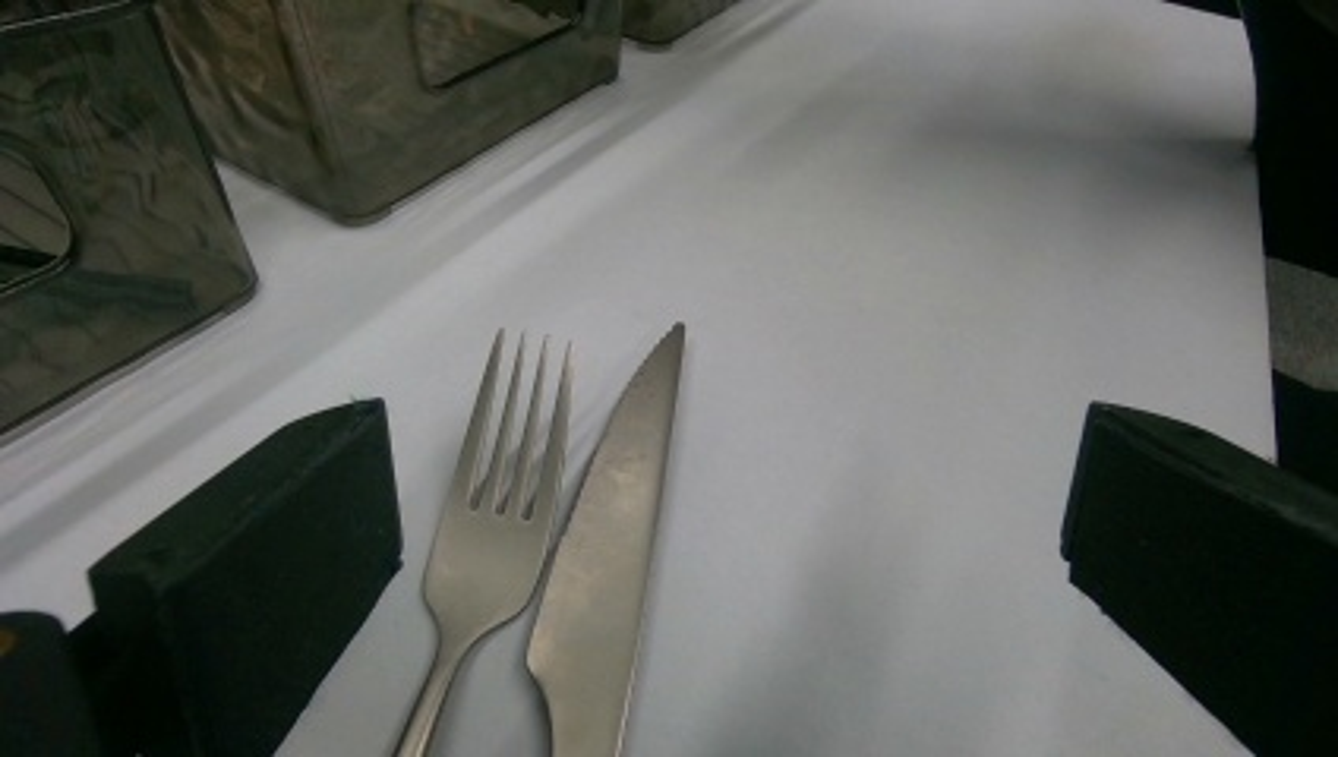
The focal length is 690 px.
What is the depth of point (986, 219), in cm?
25.5
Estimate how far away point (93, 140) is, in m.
0.140
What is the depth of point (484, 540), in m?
0.146
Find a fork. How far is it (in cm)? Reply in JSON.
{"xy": [497, 506], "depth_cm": 15.5}
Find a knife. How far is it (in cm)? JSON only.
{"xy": [610, 534], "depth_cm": 14.9}
